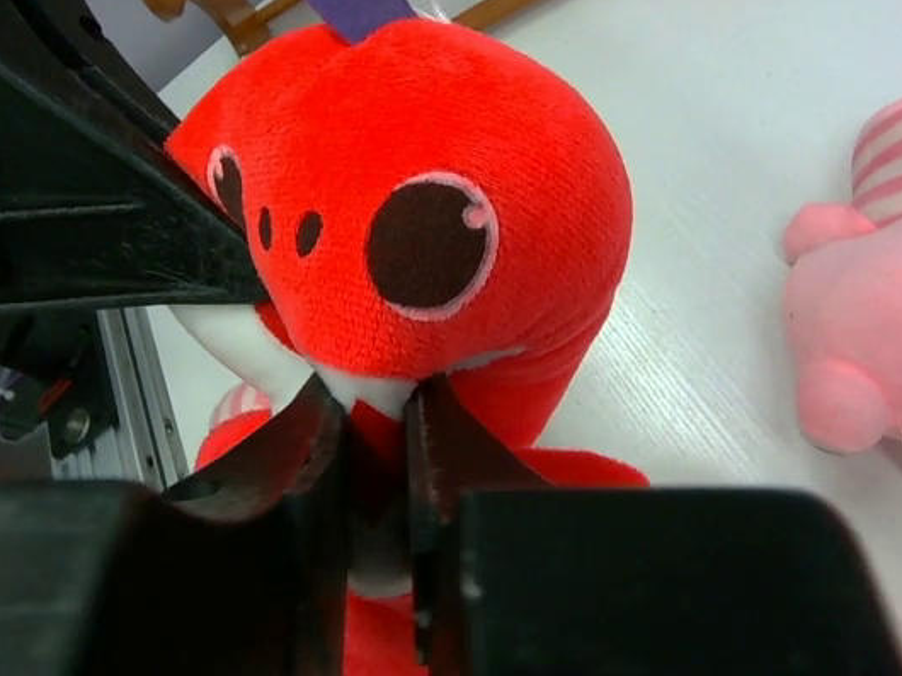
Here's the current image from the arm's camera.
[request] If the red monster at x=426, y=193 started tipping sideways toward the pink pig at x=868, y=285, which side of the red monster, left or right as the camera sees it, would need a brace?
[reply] Right.
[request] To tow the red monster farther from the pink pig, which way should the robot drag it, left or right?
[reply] Left.
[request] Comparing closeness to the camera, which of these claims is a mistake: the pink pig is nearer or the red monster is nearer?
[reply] The pink pig is nearer.
